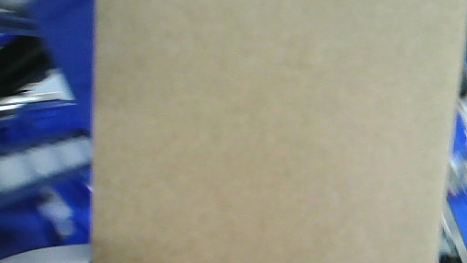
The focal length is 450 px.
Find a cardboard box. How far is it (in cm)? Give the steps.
Position in the image: (275, 165)
Opposite edges: (94, 169), (446, 177)
Size in pixels = √((446 - 94)² + (177 - 169)²) = 352 px
True size ≈ 6.6 cm
Depth = focal length × true size / size in pixels = 450 × 6.6 / 352 = 8.4 cm
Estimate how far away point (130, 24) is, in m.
0.09
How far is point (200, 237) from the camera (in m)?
0.09
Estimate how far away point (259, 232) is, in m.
0.09
